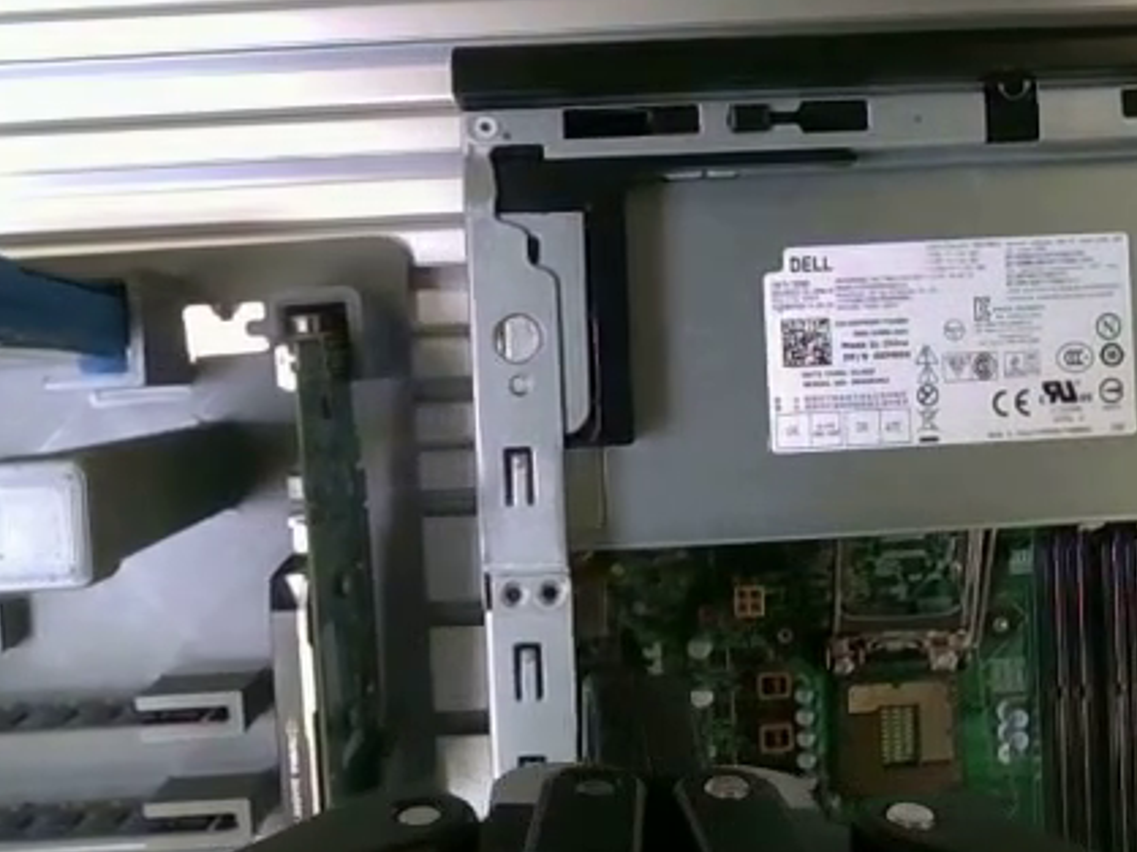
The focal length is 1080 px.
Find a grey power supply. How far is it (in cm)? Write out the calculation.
Location: (915, 352)
Edge pixels: (875, 171), (893, 533)
Size in pixels = √((893 - 875)² + (533 - 171)²) = 362 px
Physical size ≈ 7.6 cm
Depth = focal length × physical size / size in pixels = 1080 × 7.6 / 362 = 22.7 cm
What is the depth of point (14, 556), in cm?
23.5
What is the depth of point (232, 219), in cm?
37.7
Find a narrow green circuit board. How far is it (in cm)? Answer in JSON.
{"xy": [335, 532], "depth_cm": 32.1}
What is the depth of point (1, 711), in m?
0.367
